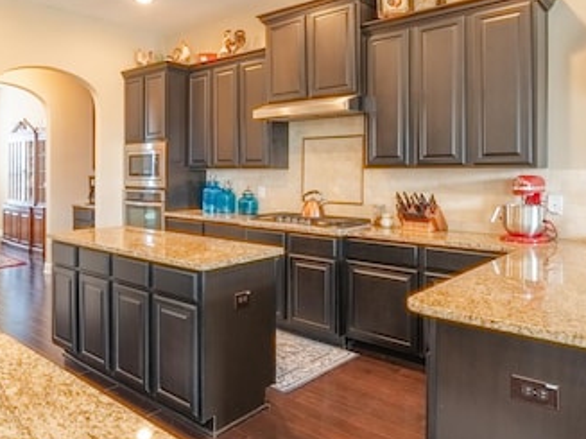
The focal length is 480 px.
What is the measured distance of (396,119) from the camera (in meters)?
3.65

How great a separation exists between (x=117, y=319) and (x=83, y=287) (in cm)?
36

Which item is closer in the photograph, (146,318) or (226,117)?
(146,318)

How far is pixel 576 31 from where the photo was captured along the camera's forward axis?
10.9 ft

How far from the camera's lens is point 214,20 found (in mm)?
5101

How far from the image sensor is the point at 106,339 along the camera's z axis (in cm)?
277

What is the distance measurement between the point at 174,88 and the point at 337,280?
8.55 feet

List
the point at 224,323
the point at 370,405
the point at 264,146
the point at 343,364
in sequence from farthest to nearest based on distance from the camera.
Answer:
the point at 264,146 > the point at 343,364 > the point at 370,405 > the point at 224,323

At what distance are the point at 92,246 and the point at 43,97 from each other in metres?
4.42

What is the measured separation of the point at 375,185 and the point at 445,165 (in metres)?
0.72

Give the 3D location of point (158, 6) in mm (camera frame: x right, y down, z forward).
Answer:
(-1385, -2213, 4584)

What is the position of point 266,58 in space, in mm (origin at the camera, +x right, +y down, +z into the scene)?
(-253, -1452, 4209)

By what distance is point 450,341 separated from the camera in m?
1.81

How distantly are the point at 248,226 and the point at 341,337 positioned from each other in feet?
3.62

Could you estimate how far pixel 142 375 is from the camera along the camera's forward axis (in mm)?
2634

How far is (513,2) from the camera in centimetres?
317

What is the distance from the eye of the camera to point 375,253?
3.58m

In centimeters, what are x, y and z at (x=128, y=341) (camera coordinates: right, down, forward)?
(-94, 68, 268)

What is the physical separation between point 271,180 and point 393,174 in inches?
48.8

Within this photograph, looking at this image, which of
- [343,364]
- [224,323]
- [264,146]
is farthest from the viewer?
[264,146]

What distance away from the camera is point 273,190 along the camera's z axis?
4.80 m

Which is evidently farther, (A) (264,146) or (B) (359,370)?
(A) (264,146)

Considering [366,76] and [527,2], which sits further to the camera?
[366,76]
